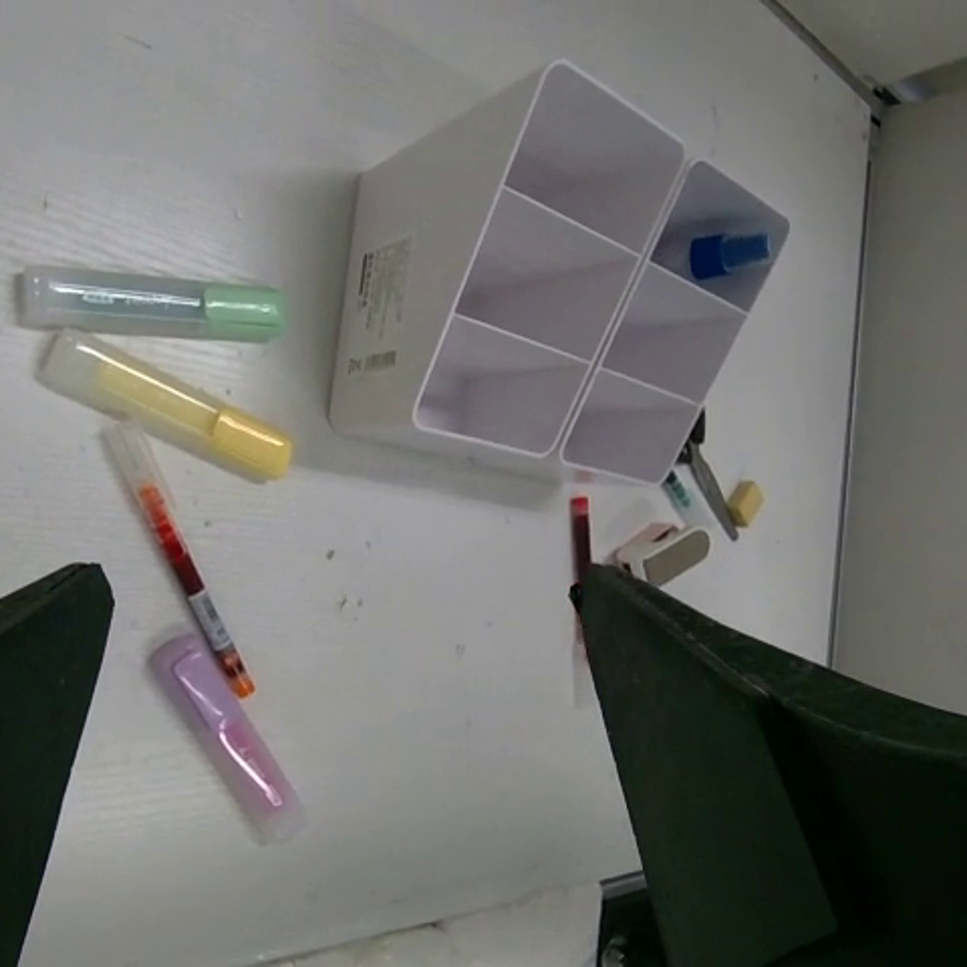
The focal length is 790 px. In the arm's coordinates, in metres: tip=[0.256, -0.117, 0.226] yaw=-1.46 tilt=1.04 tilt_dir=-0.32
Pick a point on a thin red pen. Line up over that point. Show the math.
Thin red pen: pixel (184, 565)
Going straight down, the gripper lands at: (55, 541)
Offset right in the picture ≈ 0.054 m
Offset up in the picture ≈ -0.012 m
Picture right, in the arm's axes = (cos(yaw), sin(yaw)) = (cos(-1.46), sin(-1.46)) = (0.111, -0.994)
Picture up, in the arm's axes = (-sin(yaw), cos(yaw)) = (0.994, 0.111)
Move = offset right × picture right + offset up × picture up = 0.054 × (0.111, -0.994) + (-0.012) × (0.994, 0.111) = (-0.006, -0.055) m
Target = tip + move = (0.256, -0.117) + (-0.006, -0.055) = (0.250, -0.172) m
Distance to move = √((-0.006)² + (-0.055)²) = 0.055 m
Lined up before moving (within 0.02 m)? 0.055 ≥ 0.02, so no
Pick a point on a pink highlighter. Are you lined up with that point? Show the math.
Pink highlighter: pixel (228, 730)
Going straight down, the gripper lands at: (55, 541)
Offset right in the picture ≈ 0.075 m
Offset up in the picture ≈ -0.090 m
Picture right, in the arm's axes = (cos(yaw), sin(yaw)) = (cos(-1.46), sin(-1.46)) = (0.111, -0.994)
Picture up, in the arm's axes = (-sin(yaw), cos(yaw)) = (0.994, 0.111)
Move = offset right × picture right + offset up × picture up = 0.075 × (0.111, -0.994) + (-0.090) × (0.994, 0.111) = (-0.081, -0.085) m
Target = tip + move = (0.256, -0.117) + (-0.081, -0.085) = (0.175, -0.202) m
Distance to move = √((-0.081)² + (-0.085)²) = 0.117 m
Lined up (within 0.02 m)? 0.117 ≥ 0.02, so no
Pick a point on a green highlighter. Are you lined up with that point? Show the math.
Green highlighter: pixel (152, 305)
Going straight down, the gripper lands at: (55, 541)
Offset right in the picture ≈ 0.035 m
Offset up in the picture ≈ 0.101 m
Picture right, in the arm's axes = (cos(yaw), sin(yaw)) = (cos(-1.46), sin(-1.46)) = (0.111, -0.994)
Picture up, in the arm's axes = (-sin(yaw), cos(yaw)) = (0.994, 0.111)
Move = offset right × picture right + offset up × picture up = 0.035 × (0.111, -0.994) + 0.101 × (0.994, 0.111) = (0.104, -0.024) m
Target = tip + move = (0.256, -0.117) + (0.104, -0.024) = (0.360, -0.141) m
Distance to move = √(0.104² + (-0.024)²) = 0.107 m
Lined up (within 0.02 m)? 0.107 ≥ 0.02, so no
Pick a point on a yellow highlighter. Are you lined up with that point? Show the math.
Yellow highlighter: pixel (168, 405)
Going straight down, the gripper lands at: (55, 541)
Offset right in the picture ≈ 0.044 m
Offset up in the picture ≈ 0.059 m
Picture right, in the arm's axes = (cos(yaw), sin(yaw)) = (cos(-1.46), sin(-1.46)) = (0.111, -0.994)
Picture up, in the arm's axes = (-sin(yaw), cos(yaw)) = (0.994, 0.111)
Move = offset right × picture right + offset up × picture up = 0.044 × (0.111, -0.994) + 0.059 × (0.994, 0.111) = (0.064, -0.037) m
Target = tip + move = (0.256, -0.117) + (0.064, -0.037) = (0.320, -0.154) m
Distance to move = √(0.064² + (-0.037)²) = 0.074 m
Lined up (within 0.02 m)? 0.074 ≥ 0.02, so no
